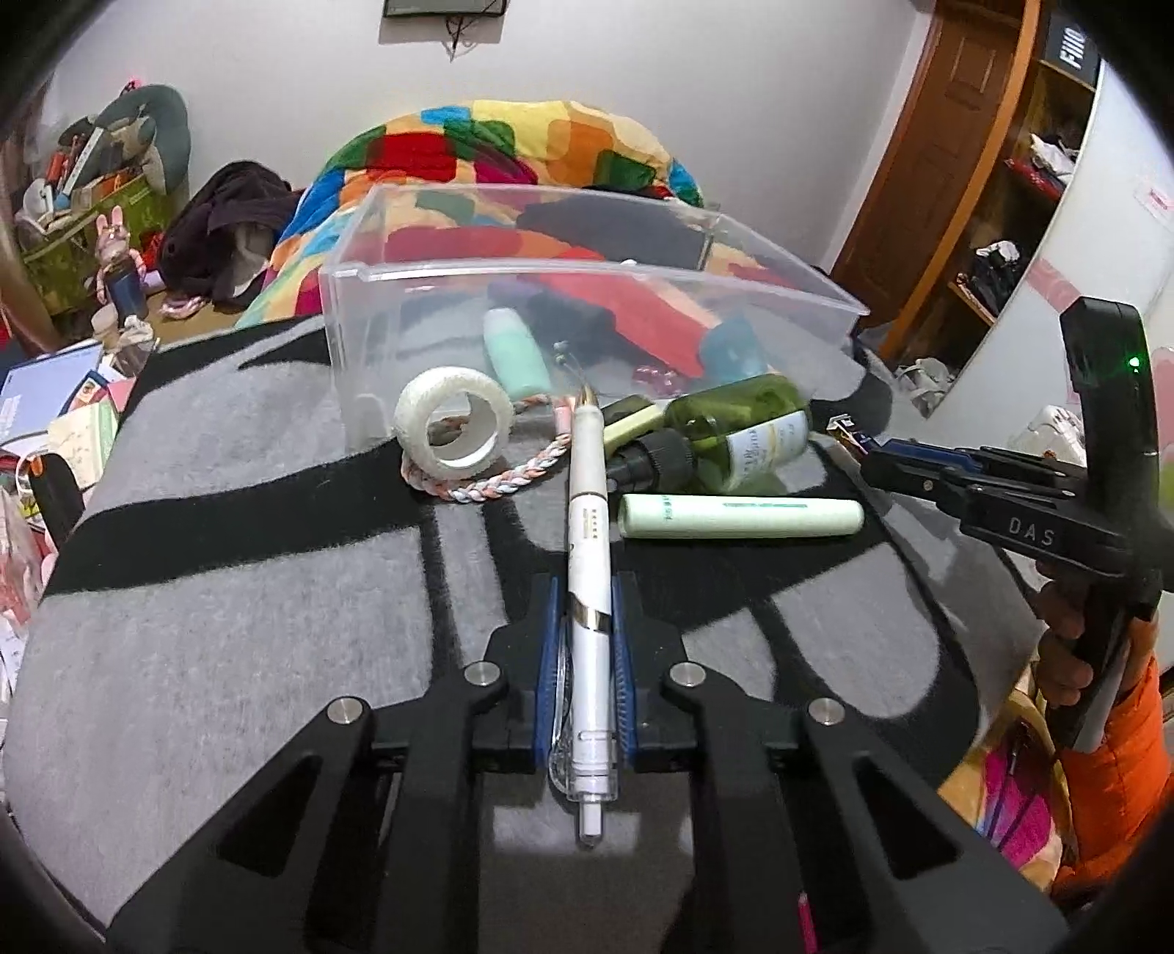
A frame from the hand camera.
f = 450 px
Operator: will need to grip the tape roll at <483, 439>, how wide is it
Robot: Around 3.9 centimeters
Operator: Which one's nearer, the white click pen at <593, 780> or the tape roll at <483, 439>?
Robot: The white click pen
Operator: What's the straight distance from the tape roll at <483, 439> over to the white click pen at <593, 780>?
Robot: Around 11.5 centimeters
